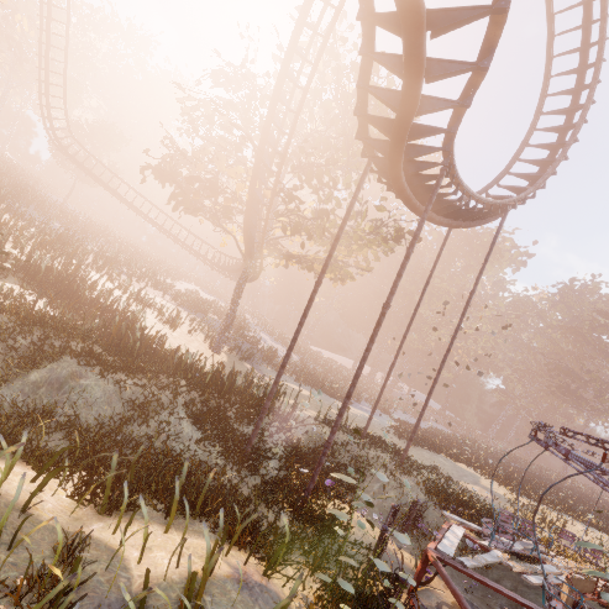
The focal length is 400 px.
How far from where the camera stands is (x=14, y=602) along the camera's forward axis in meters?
3.78

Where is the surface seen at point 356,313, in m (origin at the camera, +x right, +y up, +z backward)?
(7.92, -1.63, -63.42)

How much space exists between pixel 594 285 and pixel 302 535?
8427 cm

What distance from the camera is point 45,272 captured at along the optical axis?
17.9 meters

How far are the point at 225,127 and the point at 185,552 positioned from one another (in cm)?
1900

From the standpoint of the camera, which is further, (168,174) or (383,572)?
(168,174)

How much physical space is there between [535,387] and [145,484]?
282ft

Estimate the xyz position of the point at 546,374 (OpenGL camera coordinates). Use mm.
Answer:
(36811, -11114, -63043)

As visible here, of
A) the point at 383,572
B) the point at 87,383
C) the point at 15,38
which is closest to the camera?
the point at 383,572

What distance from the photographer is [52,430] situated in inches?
327

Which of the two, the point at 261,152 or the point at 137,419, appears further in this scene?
the point at 261,152

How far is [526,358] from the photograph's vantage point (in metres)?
73.2

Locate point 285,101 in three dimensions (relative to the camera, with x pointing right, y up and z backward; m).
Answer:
(-0.87, 8.43, -17.26)

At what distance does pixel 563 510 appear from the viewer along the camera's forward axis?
2272cm

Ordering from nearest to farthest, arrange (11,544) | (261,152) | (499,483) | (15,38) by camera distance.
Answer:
(11,544)
(261,152)
(499,483)
(15,38)

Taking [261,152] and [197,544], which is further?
[261,152]

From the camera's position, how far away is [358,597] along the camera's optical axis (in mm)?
7088

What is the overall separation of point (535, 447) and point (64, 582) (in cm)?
7327

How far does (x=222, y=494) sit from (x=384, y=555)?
4332 millimetres

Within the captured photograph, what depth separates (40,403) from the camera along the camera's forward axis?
339 inches

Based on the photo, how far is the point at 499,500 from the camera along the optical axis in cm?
2061

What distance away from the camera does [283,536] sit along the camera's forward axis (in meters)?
7.68

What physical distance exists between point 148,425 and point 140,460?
0.94 meters
